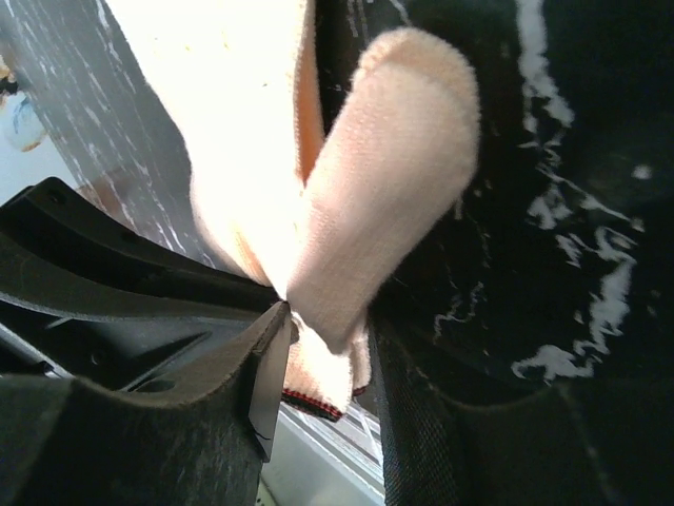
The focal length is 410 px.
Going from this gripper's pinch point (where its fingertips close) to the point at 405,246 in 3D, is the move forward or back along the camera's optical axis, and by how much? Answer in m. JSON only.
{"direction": "back", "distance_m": 0.046}

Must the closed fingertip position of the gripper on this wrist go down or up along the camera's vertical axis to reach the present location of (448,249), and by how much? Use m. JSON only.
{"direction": "up", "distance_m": 0.022}

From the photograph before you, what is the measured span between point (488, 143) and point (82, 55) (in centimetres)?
28.3

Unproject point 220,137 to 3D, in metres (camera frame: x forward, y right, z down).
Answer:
(0.139, -0.040, -0.041)

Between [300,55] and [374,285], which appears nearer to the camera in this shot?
[300,55]

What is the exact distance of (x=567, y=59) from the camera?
6.7 cm

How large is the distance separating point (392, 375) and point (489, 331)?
0.036m

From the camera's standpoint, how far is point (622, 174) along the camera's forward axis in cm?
6.9

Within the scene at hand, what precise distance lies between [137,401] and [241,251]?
5.00 inches

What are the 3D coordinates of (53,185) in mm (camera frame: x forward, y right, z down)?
(172, -120, -31)

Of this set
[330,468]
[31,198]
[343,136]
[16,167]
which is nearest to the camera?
[343,136]

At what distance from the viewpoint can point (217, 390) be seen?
0.070 m

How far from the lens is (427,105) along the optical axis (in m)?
0.078

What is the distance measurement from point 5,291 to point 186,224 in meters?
0.146

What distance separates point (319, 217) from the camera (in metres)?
0.109

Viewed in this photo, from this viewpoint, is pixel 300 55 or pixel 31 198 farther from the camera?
pixel 31 198

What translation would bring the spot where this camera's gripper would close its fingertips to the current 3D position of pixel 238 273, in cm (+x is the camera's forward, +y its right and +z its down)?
(3.3, -4.1, -1.3)

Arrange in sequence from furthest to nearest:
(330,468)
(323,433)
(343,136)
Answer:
(330,468), (323,433), (343,136)

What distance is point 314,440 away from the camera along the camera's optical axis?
0.310 meters

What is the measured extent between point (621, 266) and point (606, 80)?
0.112 feet

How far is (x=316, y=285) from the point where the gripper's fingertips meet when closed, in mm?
27

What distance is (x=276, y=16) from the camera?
0.307 feet

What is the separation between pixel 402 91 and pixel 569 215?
1.58 inches

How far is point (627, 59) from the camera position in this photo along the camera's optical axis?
0.061 meters

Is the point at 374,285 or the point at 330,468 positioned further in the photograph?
the point at 330,468

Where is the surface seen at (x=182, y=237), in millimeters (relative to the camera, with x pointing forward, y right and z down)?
(305, -115, -15)

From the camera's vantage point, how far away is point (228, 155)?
5.62 inches
